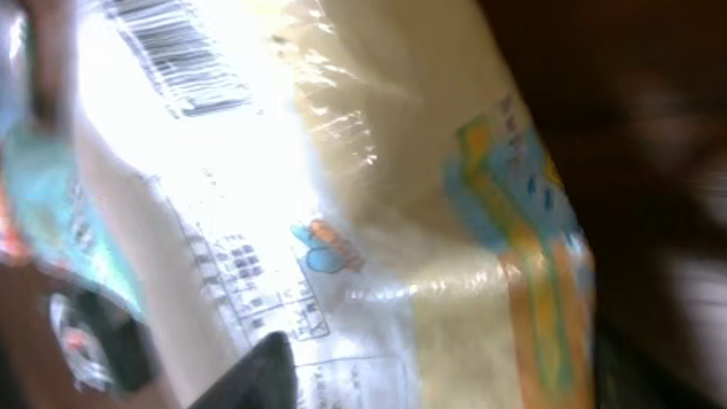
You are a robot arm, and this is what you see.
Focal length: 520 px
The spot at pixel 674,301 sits 10 cm from the camera.
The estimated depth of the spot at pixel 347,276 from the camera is 9 cm.
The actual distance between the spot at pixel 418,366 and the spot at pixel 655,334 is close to 6 cm.
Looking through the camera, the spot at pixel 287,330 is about 10 cm away.
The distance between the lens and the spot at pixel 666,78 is 8 cm.
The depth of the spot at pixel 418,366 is 9 cm.
